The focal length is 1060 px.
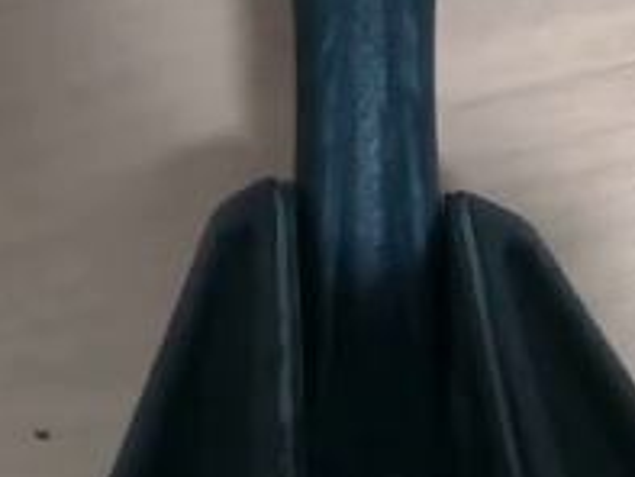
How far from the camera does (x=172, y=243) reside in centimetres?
15.2

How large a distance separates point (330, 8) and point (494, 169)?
43 mm

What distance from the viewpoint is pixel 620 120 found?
15.3 cm

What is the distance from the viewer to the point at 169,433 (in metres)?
0.093

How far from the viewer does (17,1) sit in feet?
0.501

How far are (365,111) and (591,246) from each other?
50mm

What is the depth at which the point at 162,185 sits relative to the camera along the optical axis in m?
0.153

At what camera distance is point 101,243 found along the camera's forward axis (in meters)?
0.152

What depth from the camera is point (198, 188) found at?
0.153m

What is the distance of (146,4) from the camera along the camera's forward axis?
0.155 metres

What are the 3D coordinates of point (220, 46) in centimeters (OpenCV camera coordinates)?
(-1.4, -2.8, 15.5)

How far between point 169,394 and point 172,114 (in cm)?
6.7

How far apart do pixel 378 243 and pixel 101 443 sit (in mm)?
59

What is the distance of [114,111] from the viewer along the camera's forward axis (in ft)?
0.504

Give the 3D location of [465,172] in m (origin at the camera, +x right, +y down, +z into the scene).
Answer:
(0.021, -0.009, 0.150)

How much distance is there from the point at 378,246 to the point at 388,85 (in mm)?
18

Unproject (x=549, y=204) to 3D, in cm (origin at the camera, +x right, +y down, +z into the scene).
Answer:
(3.3, -0.5, 15.1)

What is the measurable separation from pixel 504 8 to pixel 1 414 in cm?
9.3
